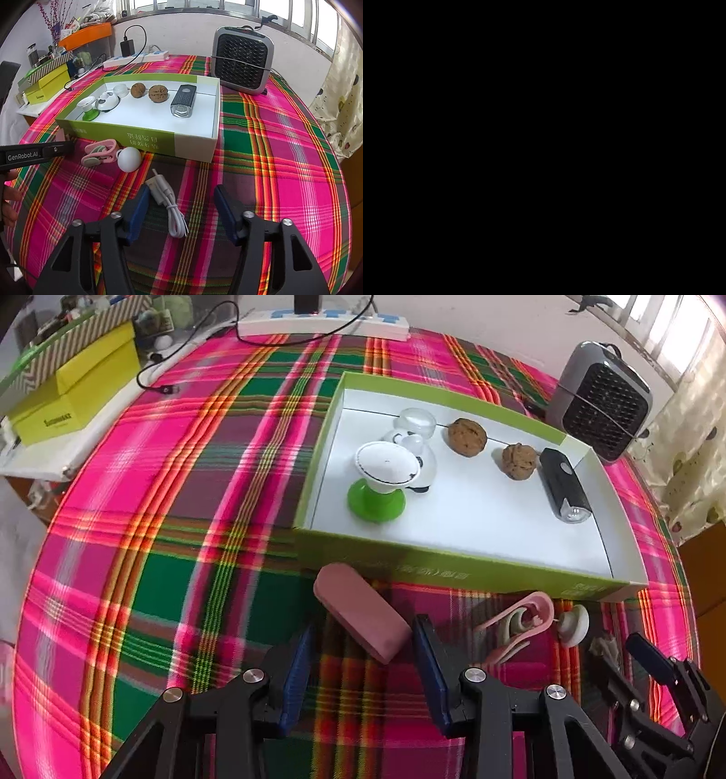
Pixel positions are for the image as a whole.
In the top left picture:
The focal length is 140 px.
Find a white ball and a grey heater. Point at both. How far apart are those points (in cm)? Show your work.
White ball: pixel (129, 159), depth ≈ 12.3 cm
Grey heater: pixel (242, 61), depth ≈ 19.3 cm
Gap in the image plane ≈ 23.2 cm
Depth gap = 19.3 − 12.3 = 7.0 cm
Straight-line distance = √(gap in the image plane² + depth gap²) = √(23.2² + 7.0²) = 24.2 cm
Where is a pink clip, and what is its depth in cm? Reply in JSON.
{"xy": [99, 154], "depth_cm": 13.2}
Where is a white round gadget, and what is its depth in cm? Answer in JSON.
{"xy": [106, 102], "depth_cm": 19.8}
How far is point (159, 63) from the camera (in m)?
0.376
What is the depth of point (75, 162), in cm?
14.5
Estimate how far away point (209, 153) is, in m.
0.128
